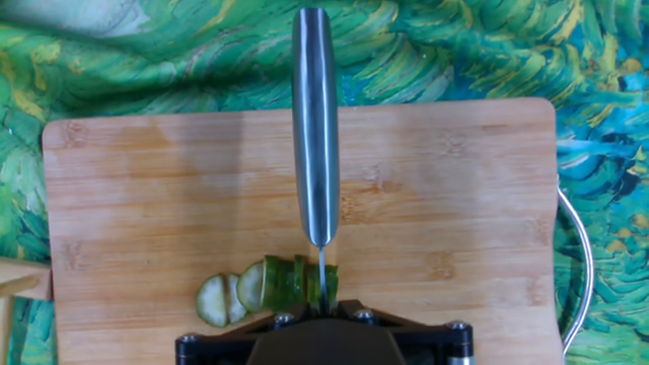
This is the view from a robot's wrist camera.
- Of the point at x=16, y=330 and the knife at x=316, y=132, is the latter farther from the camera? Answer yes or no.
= No.
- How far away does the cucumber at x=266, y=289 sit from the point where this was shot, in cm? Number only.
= 29.0
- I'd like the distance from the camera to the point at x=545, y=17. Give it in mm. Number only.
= 309
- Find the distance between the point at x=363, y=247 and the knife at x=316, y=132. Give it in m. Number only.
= 0.163
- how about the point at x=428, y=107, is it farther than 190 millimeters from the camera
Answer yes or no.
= Yes.
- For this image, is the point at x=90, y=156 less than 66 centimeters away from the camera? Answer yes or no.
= Yes.
